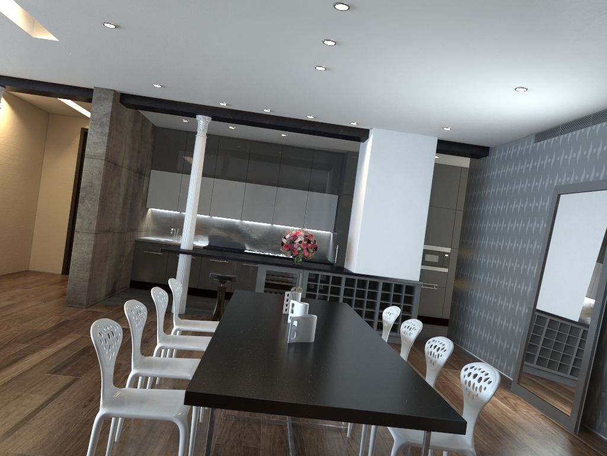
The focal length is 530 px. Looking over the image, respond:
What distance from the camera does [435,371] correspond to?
3.52 metres

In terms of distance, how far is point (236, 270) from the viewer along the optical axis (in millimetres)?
9534

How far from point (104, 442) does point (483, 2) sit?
358cm

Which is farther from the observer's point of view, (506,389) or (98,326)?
(506,389)

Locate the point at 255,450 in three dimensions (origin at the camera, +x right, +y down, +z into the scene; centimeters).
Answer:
(-31, 143, 339)

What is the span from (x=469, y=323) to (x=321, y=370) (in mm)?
5502

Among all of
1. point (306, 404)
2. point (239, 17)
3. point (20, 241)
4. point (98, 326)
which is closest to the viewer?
point (306, 404)

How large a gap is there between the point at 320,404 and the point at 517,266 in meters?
4.99

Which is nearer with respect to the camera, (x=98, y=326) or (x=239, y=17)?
(x=98, y=326)

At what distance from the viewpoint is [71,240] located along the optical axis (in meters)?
10.1

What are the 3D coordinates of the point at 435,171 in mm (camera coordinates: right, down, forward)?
(2465, -1053, 9780)

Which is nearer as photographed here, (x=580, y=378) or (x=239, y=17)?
(x=239, y=17)

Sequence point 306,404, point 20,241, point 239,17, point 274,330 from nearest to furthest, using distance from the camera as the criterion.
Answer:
point 306,404 → point 274,330 → point 239,17 → point 20,241

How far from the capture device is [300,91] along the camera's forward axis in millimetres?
5950

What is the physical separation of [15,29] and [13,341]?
3017 mm

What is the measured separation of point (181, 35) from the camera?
4.63 metres

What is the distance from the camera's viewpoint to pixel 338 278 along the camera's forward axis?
7.74 meters

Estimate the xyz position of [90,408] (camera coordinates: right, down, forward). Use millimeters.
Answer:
(-1506, 1275, 3725)

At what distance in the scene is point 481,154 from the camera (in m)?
7.81

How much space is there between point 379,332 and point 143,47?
4.81m

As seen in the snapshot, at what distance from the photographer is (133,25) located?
4.53 m

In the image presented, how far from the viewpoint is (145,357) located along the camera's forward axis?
11.8ft

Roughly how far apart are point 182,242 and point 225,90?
2.41 m
